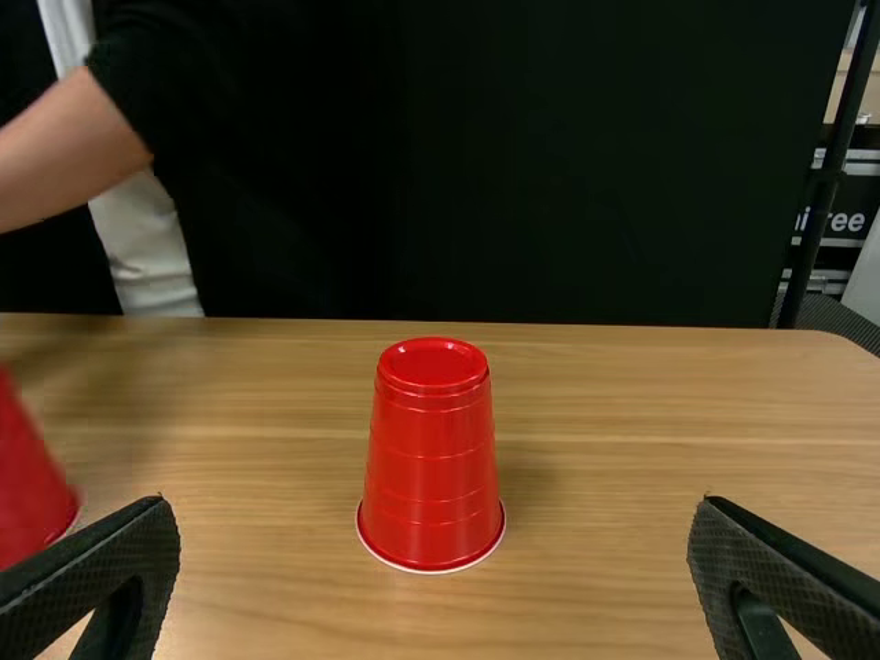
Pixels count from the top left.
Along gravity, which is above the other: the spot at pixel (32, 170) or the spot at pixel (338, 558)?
spot at pixel (32, 170)

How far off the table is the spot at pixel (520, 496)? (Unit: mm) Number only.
0

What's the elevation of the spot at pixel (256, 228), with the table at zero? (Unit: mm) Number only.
102

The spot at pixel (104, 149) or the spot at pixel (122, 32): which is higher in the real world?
spot at pixel (122, 32)

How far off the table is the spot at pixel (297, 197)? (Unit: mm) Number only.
137

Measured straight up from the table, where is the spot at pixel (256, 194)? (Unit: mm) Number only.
143

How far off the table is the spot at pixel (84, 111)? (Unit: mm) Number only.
237

